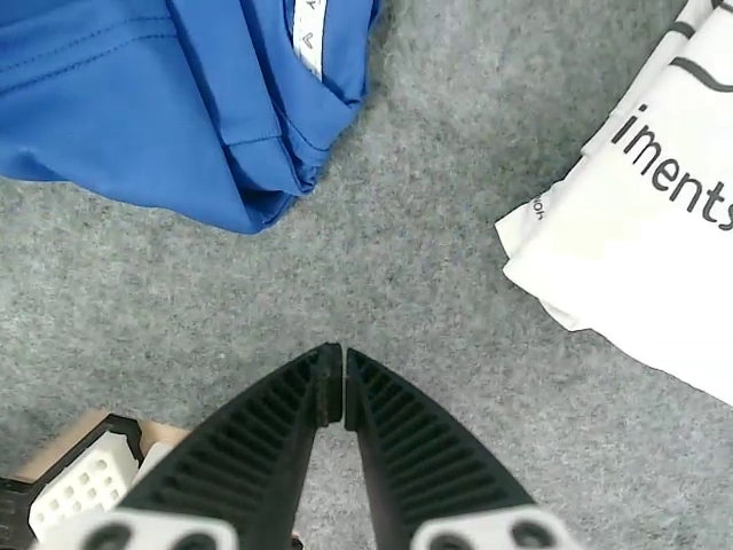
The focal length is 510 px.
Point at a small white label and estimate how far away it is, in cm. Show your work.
Position in the image: (309, 23)
Edges: (294, 38), (322, 40)
Span in pixels = sqrt((322 - 294)^2 + (40 - 38)^2) = 28 px
Actual span: about 1.0 cm
Depth = focal length * actual span / span in pixels = 510 * 1.0 / 28 = 18.2 cm
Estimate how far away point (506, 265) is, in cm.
22.0
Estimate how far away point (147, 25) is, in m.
0.183
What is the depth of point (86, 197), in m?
0.217
